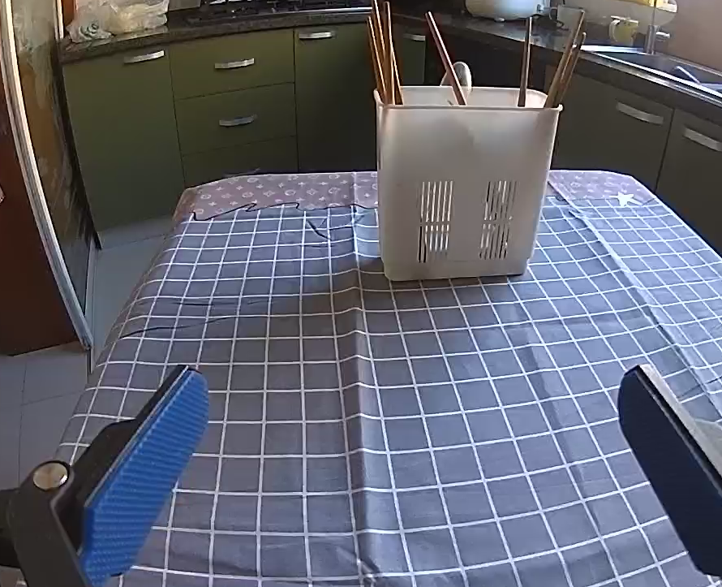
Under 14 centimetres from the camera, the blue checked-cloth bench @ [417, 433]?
Nope.
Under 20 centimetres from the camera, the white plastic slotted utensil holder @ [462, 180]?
Nope.
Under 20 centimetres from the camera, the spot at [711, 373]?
Nope.
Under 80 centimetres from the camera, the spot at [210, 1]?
Nope.
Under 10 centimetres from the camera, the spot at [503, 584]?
Nope.
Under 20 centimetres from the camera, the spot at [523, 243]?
Nope.
